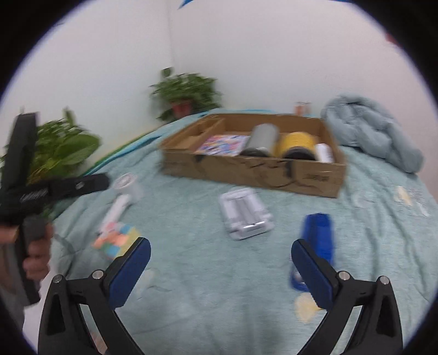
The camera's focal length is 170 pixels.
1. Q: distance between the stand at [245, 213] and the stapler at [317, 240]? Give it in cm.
11.5
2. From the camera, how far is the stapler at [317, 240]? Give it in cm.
16.5
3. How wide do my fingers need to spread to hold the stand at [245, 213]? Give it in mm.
71
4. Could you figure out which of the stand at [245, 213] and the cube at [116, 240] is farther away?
stand
